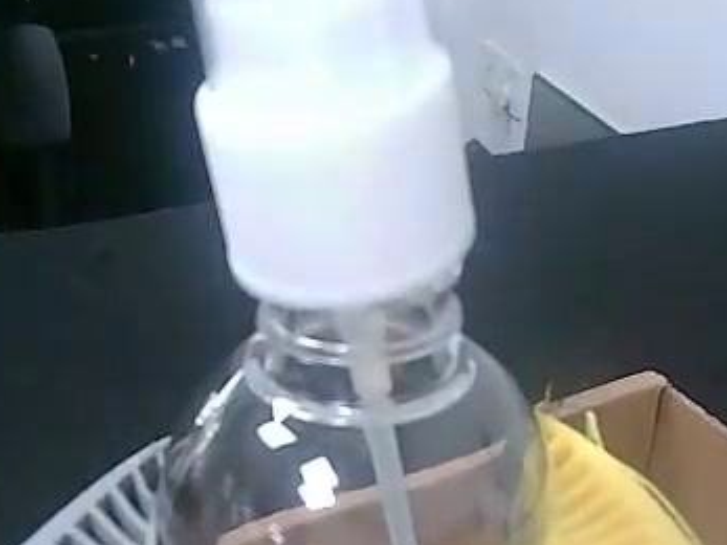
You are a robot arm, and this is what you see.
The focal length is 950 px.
Measure the spot at (598, 307) to the spot at (499, 187), straight line.
1. 0.103 metres
2. 0.047 metres
1
What depth would a depth sensor at the camera report for the spot at (598, 307)?
1. 0.251 metres
2. 0.364 metres
3. 0.119 metres
4. 0.173 metres
2
So how far away from us is the spot at (271, 175) in this picture?
1. 0.083 metres
2. 0.165 metres
1
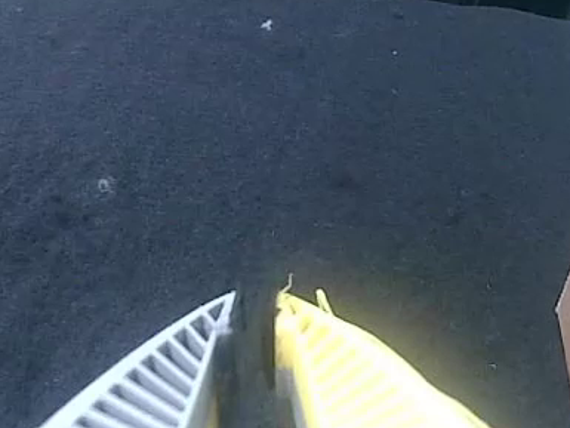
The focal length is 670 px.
Measure the spot at (322, 285) to the spot at (404, 73), straight line.
1. 0.098 metres
2. 0.201 metres
3. 0.140 metres
4. 0.068 metres
3
What depth would a depth sensor at the camera report for the spot at (22, 252)?
1. 0.255 metres
2. 0.132 metres
1
So how far away from us is the spot at (474, 24) in this picture?
1. 0.173 metres
2. 0.082 metres
3. 0.366 metres
4. 0.039 metres
3
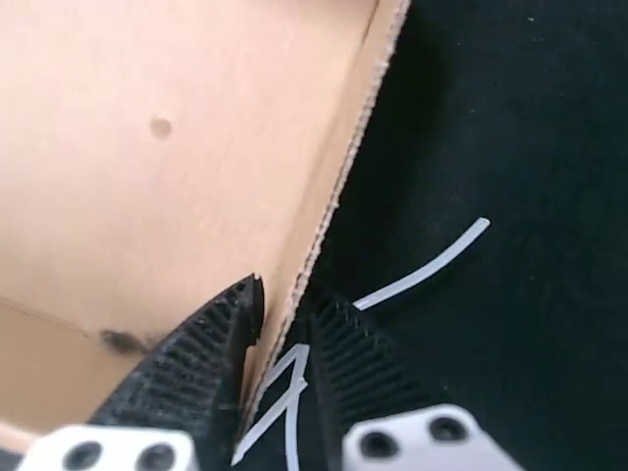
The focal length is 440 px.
Measure the spot at (143, 235) to the spot at (19, 33), straight line.
1. 0.073 metres
2. 0.036 metres
3. 0.150 metres
1
What depth would a depth sensor at the camera report for the spot at (527, 442)?
1. 0.410 metres
2. 0.257 metres
3. 0.160 metres
3
So how far away from us is the spot at (176, 359) in this picture?
1. 0.098 metres
2. 0.046 metres
3. 0.032 metres
4. 0.067 metres
1
